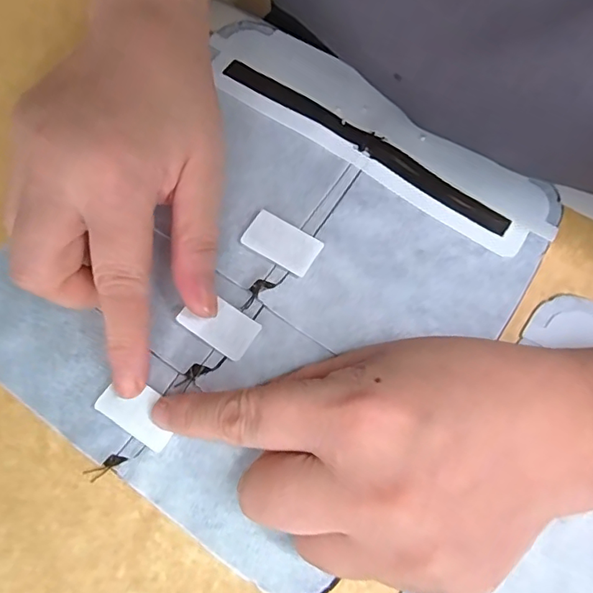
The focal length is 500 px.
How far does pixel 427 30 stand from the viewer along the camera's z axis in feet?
0.622

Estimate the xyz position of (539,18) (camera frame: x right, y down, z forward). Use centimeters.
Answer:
(7.9, -9.0, 16.7)

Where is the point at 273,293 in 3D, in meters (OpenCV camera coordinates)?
(-0.010, -0.001, 0.215)

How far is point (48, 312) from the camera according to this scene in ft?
0.701

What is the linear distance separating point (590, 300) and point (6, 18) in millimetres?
323

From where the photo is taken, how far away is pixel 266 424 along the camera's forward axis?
15.9 centimetres

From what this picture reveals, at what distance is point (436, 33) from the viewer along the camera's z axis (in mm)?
188

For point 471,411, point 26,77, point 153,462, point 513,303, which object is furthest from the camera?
point 26,77

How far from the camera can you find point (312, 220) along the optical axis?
227 mm

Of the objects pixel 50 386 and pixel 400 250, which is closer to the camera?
pixel 50 386

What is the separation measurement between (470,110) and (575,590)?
18.0 cm

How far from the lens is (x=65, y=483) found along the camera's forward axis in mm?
193

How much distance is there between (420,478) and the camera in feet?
0.465

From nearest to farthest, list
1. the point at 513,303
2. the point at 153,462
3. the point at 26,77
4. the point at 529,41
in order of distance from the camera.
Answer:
the point at 529,41, the point at 153,462, the point at 513,303, the point at 26,77

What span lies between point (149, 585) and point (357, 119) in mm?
226

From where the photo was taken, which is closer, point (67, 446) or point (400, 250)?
point (67, 446)

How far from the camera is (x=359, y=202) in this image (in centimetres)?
23.2

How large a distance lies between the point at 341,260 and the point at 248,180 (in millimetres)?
58

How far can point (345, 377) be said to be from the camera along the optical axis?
0.159 meters

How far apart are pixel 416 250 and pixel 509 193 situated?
0.056 metres

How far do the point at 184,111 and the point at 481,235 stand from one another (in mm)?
141

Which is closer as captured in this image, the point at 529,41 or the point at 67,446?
the point at 529,41

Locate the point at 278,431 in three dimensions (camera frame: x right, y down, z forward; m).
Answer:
(-0.006, 0.043, 0.156)
